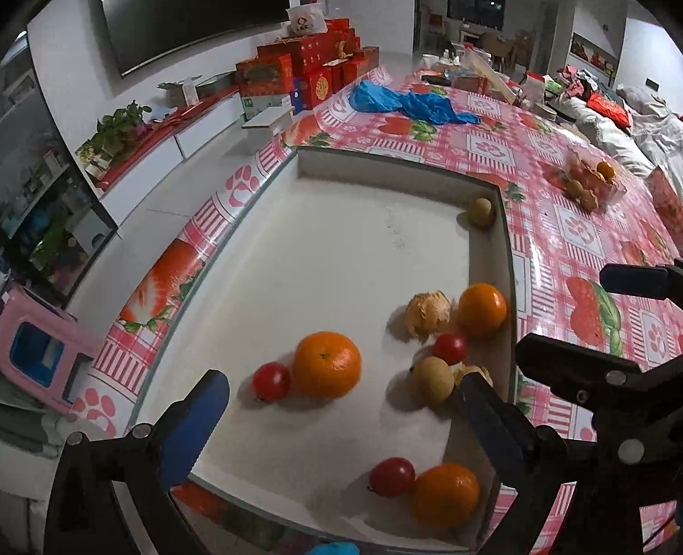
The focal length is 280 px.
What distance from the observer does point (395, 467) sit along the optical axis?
117 mm

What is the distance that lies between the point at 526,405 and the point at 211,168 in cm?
160.3

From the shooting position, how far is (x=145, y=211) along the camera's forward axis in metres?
1.160

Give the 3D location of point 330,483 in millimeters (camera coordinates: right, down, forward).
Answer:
(-6, 119, 127)

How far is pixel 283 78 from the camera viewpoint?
4.536 ft

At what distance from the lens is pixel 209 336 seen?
0.603 feet

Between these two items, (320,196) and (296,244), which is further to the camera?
(320,196)

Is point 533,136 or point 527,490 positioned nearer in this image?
point 527,490

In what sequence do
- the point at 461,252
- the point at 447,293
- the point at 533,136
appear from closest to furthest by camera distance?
the point at 447,293
the point at 461,252
the point at 533,136

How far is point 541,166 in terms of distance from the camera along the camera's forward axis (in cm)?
32.4

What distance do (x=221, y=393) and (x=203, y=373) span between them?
9.3 centimetres

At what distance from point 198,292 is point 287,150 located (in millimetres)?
206

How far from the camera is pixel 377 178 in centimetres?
26.7

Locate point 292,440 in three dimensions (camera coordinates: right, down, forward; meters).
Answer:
(-0.030, 0.097, 0.143)

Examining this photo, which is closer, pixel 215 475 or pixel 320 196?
pixel 215 475

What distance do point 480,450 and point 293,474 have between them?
11.6 cm

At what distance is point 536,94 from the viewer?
580 millimetres

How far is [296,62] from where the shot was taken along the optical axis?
1.463m

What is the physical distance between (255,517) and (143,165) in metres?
1.537

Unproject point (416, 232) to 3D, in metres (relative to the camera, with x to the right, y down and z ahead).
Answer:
(0.065, -0.039, 0.234)

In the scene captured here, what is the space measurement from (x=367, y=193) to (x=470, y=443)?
0.234m

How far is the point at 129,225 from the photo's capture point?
109.1 centimetres

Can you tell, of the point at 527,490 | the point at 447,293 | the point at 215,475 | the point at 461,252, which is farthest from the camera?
the point at 461,252
